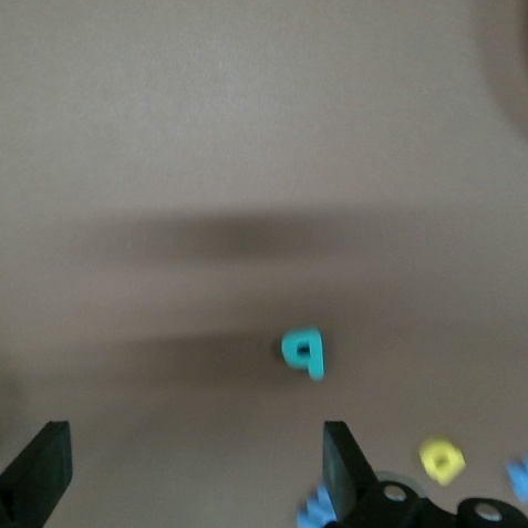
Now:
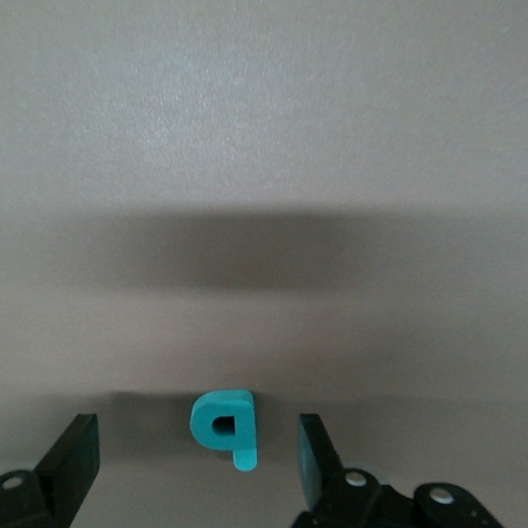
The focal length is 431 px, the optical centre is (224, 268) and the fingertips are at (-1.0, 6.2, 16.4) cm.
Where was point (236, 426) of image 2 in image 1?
[311, 352]
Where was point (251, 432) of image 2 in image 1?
[320, 355]
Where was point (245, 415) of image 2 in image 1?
[316, 345]
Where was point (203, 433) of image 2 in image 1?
[291, 358]
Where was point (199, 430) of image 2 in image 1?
[288, 356]
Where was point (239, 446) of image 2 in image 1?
[313, 365]
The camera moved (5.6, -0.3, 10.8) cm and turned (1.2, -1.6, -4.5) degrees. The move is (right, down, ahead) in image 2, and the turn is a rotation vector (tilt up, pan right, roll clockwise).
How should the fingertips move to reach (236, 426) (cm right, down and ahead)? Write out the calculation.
Match in image 1: (311, 352)
Lens distortion: small
With the camera's turn undone = (311, 352) rotated by (-1.2, 1.6, 4.5) degrees = (317, 369)
Shift in x = 317 - 236 = 81 px
Pixels from centre = 317 - 224 = 93 px
Depth = (focal length * move right - pixels from centre * move ahead) / shift = (431 * 5.6 - 93 * 10.8) / 81 = (2413.6 - 1004.4) / 81 = 1409.2 / 81 = 17.4 cm
Right of the camera = (x - centre x) * depth / focal length = (236 - 224) * 17.4 / 431 = 0.5 cm
Down from the camera = (y - centre y) * depth / focal length = (426 - 268) * 17.4 / 431 = 6.4 cm
From the fingertips = (right, down, depth) - fingertips = (0.5, 6.4, 17.4) - (-1.0, 6.2, 16.4) = (1.5, 0.2, 1.0) cm
Between the fingers? maybe
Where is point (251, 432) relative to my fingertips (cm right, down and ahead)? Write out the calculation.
Match in image 1: (320, 355)
Lens distortion: small
With the camera's turn undone = (320, 355) rotated by (-1.2, 1.6, 4.5) degrees = (326, 373)
Shift in x = 326 - 251 = 75 px
Pixels from centre = 326 - 224 = 102 px
Depth = (focal length * move right - pixels from centre * move ahead) / shift = (431 * 5.6 - 102 * 10.8) / 75 = (2413.6 - 1101.6) / 75 = 1312 / 75 = 17.5 cm
Right of the camera = (x - centre x) * depth / focal length = (251 - 224) * 17.5 / 431 = 1.1 cm
Down from the camera = (y - centre y) * depth / focal length = (432 - 268) * 17.5 / 431 = 6.7 cm
From the fingertips = (right, down, depth) - fingertips = (1.1, 6.7, 17.5) - (-1.0, 6.2, 16.4) = (2.1, 0.5, 1.1) cm
Between the fingers? maybe
